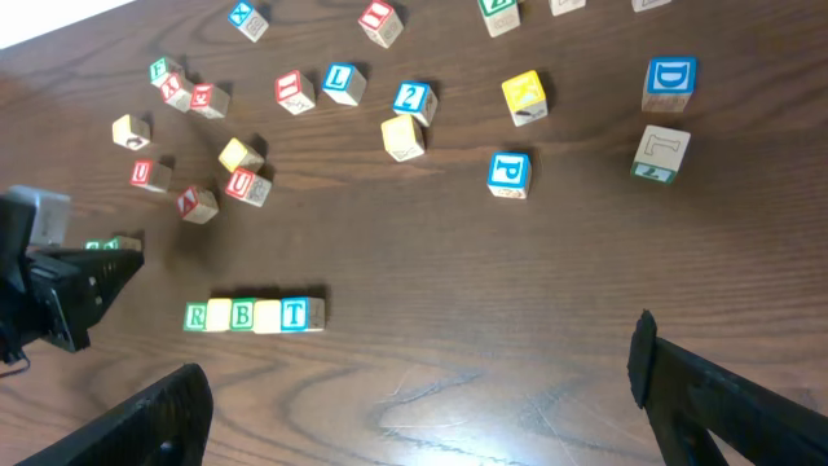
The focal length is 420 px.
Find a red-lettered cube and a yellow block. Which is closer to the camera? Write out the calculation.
Red-lettered cube: pixel (249, 187), depth ≈ 43.9 cm
Yellow block: pixel (524, 95), depth ≈ 35.2 cm
Depths: 35.2 < 43.9
Closer: yellow block
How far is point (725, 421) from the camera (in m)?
0.07
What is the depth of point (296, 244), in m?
0.44
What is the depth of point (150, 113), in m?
0.57
